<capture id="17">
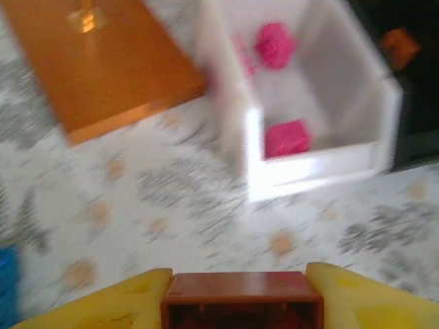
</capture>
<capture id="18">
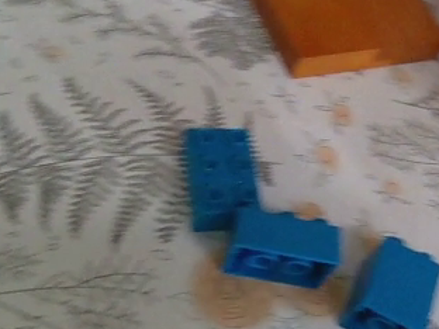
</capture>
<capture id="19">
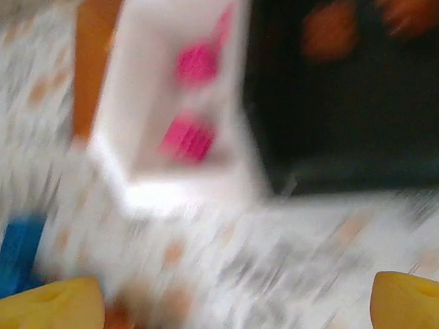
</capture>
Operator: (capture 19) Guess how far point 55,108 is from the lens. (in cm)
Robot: 48.0 cm
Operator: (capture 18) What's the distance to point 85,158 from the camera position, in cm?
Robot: 28.0 cm
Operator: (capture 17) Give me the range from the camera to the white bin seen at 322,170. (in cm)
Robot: 27.6 cm
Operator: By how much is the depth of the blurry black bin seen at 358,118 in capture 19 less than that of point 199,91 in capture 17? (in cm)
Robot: 6.4 cm
